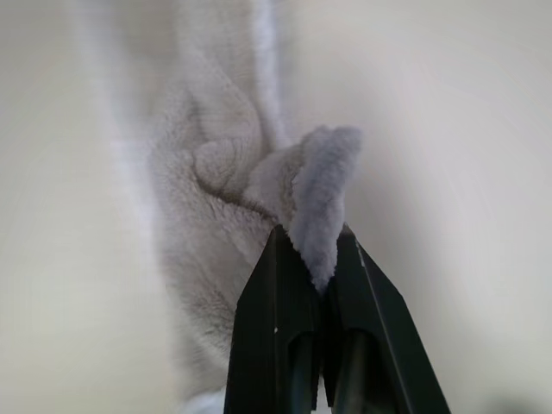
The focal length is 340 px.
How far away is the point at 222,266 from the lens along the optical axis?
93 mm

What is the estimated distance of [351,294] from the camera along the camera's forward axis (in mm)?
63

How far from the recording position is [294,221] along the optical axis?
70mm

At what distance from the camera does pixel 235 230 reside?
9.4 cm

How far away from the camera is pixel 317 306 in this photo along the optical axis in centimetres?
6.4

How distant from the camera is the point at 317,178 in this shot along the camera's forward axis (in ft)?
0.23

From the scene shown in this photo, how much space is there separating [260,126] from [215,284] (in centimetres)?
5.1

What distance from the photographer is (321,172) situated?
0.228 ft

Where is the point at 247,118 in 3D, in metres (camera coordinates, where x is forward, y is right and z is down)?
(0.108, -0.008, -0.028)

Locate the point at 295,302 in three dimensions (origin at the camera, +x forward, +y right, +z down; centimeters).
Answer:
(6.2, 0.4, 1.7)

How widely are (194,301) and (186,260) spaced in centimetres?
1.2

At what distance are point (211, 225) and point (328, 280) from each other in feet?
0.14

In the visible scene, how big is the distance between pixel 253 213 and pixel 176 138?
3.4cm

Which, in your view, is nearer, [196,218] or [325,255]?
[325,255]

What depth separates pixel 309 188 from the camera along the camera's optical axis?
0.228 ft

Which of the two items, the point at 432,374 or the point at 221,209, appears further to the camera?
the point at 221,209

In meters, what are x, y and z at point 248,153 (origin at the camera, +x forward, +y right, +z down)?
(0.104, -0.007, -0.017)

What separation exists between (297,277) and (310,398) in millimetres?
23

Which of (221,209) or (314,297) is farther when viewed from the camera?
(221,209)

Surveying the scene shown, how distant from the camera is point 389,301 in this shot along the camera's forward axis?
2.50 inches
